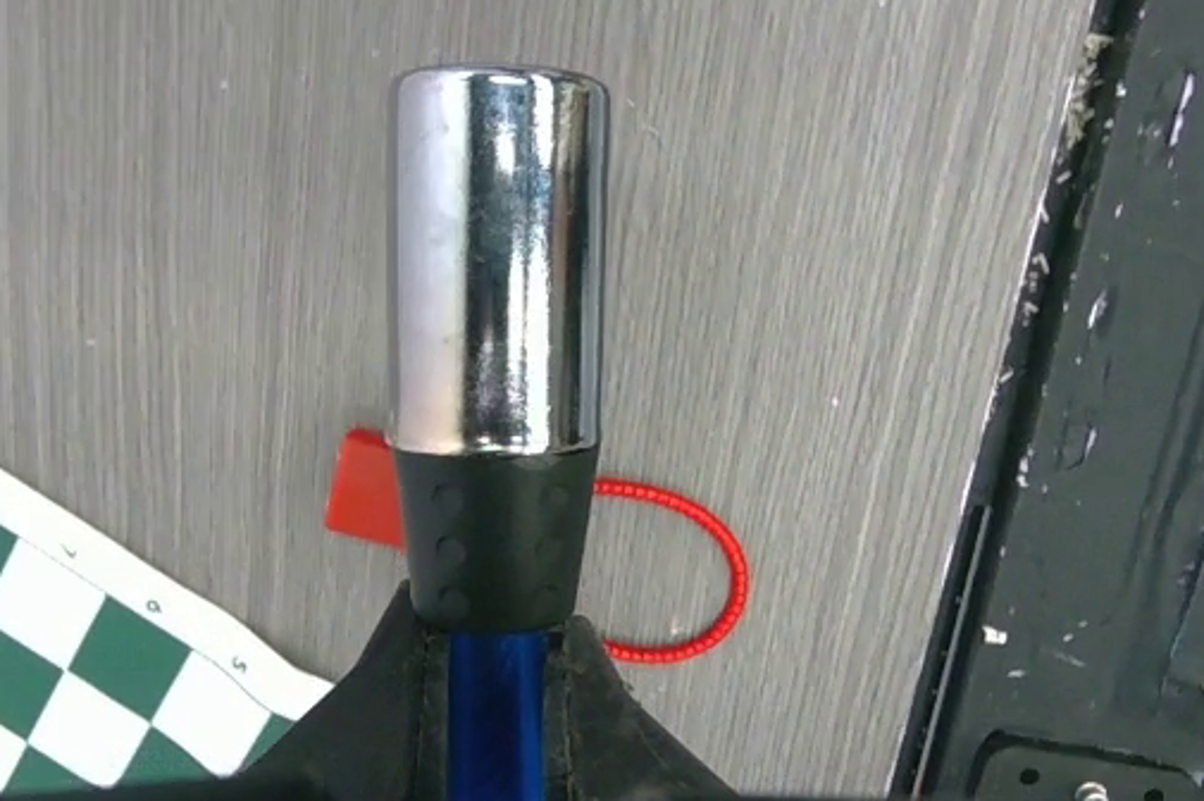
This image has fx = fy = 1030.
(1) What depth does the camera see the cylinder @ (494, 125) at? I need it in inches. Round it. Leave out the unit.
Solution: 4
